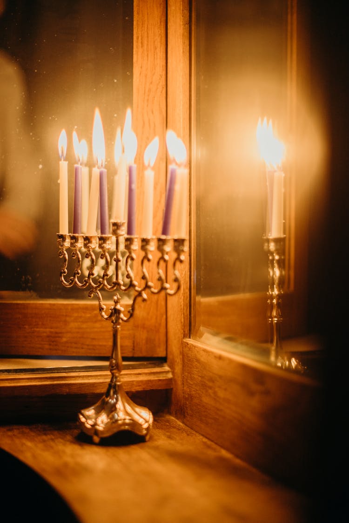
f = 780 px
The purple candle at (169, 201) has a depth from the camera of 862 millimetres.
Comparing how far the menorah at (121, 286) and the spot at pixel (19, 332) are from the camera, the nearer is the menorah at (121, 286).
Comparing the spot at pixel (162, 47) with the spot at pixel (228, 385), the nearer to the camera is the spot at pixel (228, 385).
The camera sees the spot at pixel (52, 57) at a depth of 1173 millimetres.
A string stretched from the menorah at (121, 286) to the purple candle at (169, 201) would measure 132 millimetres.
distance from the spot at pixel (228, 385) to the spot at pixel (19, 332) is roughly 373 millimetres
